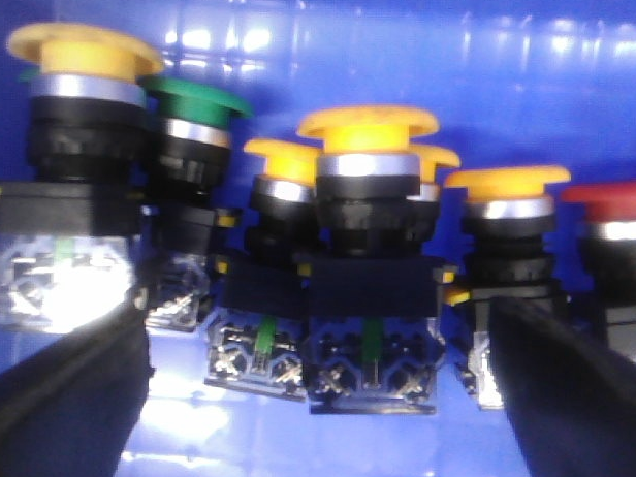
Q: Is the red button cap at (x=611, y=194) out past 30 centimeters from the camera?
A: no
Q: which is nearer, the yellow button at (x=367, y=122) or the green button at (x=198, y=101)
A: the yellow button
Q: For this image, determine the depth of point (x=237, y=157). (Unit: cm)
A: 18.6 centimeters
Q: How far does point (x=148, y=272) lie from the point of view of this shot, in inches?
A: 5.6 inches
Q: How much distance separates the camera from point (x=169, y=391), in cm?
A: 19.0 centimeters
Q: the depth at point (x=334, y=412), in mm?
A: 135 millimeters
